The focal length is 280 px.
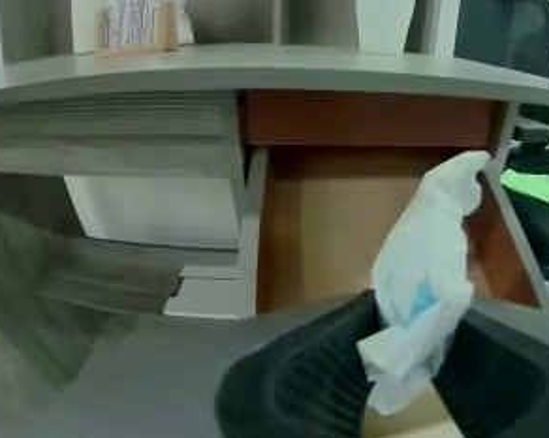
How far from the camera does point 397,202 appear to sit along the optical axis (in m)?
0.240

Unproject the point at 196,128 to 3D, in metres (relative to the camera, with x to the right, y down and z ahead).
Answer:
(-0.057, -0.060, 0.204)

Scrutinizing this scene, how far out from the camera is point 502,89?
10.9 cm

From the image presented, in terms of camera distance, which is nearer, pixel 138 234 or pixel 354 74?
pixel 354 74

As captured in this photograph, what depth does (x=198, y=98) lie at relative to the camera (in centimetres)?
19.1

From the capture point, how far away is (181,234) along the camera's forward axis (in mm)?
642

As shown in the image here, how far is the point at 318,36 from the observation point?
1.520 ft

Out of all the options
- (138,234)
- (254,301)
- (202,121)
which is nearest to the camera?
(254,301)

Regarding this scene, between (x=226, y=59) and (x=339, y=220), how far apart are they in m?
0.153

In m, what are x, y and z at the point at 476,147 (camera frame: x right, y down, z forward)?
(0.164, -0.054, 0.187)

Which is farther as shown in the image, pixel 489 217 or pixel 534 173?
pixel 534 173

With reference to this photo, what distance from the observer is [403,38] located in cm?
26.1

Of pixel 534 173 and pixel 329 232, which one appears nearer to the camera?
pixel 329 232

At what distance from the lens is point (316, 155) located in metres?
0.280

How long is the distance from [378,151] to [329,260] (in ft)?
0.413

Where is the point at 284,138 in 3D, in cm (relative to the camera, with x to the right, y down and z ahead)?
(0.6, -5.8, 20.7)

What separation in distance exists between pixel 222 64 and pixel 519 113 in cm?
90.2

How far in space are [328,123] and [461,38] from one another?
0.724m

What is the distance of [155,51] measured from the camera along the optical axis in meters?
0.318

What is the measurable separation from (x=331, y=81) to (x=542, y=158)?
2.855ft

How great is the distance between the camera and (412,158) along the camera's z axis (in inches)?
10.18

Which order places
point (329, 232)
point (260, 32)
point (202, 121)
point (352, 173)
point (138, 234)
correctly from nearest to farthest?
point (202, 121)
point (329, 232)
point (352, 173)
point (260, 32)
point (138, 234)

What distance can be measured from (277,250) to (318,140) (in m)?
0.094
